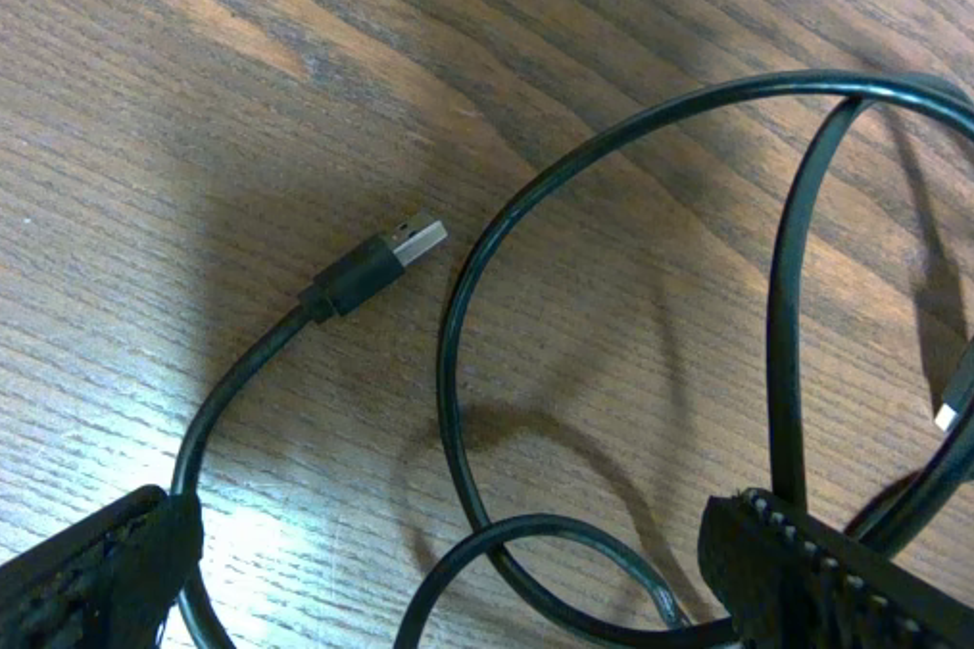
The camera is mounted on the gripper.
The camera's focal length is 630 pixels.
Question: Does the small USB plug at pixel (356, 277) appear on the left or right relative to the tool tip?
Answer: Left.

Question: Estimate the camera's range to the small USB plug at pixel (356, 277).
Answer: 14.2 centimeters.

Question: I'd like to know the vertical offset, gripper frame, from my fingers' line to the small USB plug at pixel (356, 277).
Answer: 1.5 centimeters up.

